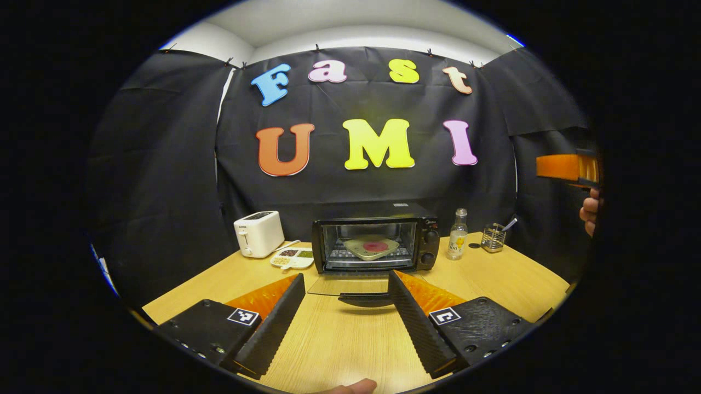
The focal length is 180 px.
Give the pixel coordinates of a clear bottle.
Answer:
[456,242]

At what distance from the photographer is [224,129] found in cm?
70.0

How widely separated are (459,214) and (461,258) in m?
0.171

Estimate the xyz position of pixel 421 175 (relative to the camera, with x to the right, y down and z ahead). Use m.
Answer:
(0.333, -0.128, 0.728)

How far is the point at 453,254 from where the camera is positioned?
1.487 ft

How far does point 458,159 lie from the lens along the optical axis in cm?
69.9

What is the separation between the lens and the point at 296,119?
0.764 meters

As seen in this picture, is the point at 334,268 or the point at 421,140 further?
the point at 421,140

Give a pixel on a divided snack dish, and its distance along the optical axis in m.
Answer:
(293, 258), 0.543 m

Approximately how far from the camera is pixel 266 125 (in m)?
0.755

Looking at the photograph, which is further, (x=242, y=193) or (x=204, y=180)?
(x=242, y=193)

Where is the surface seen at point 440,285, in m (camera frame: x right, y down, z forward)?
(0.233, 0.244, 0.349)

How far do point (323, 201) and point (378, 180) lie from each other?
0.869ft

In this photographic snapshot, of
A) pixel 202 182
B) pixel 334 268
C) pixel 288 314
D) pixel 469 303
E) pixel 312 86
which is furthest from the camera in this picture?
pixel 312 86

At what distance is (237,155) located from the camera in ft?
2.435

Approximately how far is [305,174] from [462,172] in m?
0.746

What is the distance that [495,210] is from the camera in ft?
2.287

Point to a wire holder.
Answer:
(493, 238)

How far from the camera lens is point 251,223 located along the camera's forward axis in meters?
0.519

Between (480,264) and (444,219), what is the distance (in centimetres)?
36.8
